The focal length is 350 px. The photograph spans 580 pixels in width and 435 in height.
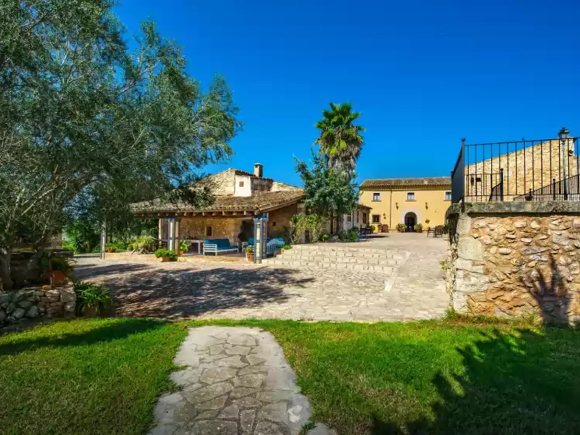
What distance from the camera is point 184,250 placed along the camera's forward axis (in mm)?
19421

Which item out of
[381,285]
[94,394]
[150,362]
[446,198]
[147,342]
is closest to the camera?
[94,394]

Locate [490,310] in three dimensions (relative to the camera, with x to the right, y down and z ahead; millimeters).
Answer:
(3212, 1487, 5497)

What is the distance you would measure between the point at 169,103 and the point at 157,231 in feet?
63.4

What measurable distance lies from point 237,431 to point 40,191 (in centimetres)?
490

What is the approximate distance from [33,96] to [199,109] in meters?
3.13

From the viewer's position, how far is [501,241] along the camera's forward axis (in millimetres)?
5411

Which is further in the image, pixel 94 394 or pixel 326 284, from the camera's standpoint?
pixel 326 284

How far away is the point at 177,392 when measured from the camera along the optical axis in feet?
11.4

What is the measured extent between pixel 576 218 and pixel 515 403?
3.54m

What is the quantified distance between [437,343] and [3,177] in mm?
6519

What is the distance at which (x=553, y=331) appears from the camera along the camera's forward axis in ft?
16.2

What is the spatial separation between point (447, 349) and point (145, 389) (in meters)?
3.51

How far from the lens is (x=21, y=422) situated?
114 inches

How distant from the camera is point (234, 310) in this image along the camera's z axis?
7.60m

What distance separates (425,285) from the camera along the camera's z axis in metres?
9.44

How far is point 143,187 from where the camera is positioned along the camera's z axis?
6690mm

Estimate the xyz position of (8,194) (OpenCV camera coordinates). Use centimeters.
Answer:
(-408, -34, 520)

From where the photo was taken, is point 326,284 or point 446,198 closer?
point 326,284

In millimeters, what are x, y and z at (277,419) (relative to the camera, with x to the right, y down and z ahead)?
(-104, 1711, 2961)

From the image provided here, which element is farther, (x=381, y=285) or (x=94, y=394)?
(x=381, y=285)

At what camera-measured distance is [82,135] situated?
17.0 feet

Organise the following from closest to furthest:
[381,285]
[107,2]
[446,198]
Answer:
1. [107,2]
2. [381,285]
3. [446,198]
